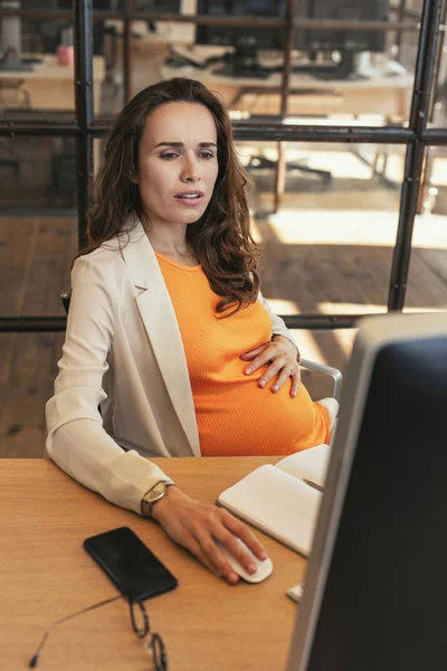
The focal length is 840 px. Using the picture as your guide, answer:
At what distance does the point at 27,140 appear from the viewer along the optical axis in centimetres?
213

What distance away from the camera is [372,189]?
205 inches

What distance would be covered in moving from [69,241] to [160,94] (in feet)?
9.69

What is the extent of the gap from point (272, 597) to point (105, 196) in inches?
35.7

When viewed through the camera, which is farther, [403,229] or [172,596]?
[403,229]

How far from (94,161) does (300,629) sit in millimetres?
1643

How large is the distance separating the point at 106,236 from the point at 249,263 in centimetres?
32

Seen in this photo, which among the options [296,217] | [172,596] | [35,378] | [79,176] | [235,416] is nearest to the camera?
[172,596]

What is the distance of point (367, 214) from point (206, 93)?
3.50 m

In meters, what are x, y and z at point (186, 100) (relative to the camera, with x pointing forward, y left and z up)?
(1.61, 0.07, 0.45)

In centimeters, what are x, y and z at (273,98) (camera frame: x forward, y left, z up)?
(548, -32, 154)

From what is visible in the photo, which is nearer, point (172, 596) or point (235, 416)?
point (172, 596)

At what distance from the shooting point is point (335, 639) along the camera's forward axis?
2.03 feet

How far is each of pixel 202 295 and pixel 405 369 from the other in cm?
113

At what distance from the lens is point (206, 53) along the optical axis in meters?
5.63

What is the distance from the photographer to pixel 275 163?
471 cm

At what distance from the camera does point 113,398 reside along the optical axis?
160 centimetres

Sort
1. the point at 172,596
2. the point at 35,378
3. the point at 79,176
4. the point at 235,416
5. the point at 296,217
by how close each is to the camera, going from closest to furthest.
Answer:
the point at 172,596 → the point at 235,416 → the point at 79,176 → the point at 35,378 → the point at 296,217

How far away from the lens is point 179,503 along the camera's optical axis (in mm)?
1111

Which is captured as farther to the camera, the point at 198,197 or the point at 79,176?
the point at 79,176

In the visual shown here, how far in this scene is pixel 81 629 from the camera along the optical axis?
935mm

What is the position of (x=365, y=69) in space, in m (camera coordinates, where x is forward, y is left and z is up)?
(5.62, -0.95, 1.78)

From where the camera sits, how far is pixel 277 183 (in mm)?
4836
